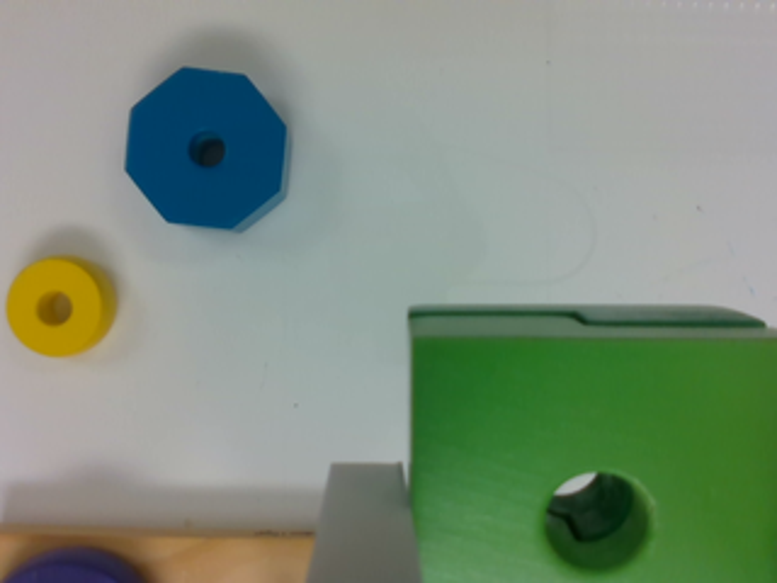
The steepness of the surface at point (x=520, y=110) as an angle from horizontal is 0°.
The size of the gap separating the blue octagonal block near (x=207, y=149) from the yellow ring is 4.3 cm.
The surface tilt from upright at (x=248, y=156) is 88°.
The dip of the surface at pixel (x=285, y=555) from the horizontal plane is 2°.
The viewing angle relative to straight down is 2°.
